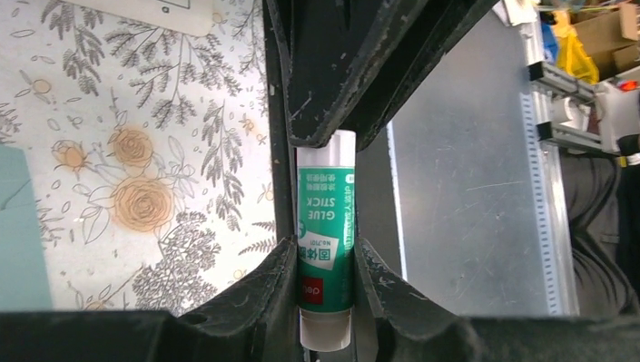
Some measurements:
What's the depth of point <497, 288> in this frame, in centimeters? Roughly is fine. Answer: Roughly 53 cm.
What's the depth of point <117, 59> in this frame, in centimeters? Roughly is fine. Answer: Roughly 29 cm.
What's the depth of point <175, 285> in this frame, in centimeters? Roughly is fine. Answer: Roughly 29 cm.
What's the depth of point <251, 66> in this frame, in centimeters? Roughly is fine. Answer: Roughly 36 cm.
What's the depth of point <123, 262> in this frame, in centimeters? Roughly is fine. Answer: Roughly 27 cm.
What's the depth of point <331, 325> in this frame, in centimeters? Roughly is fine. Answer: Roughly 13 cm.
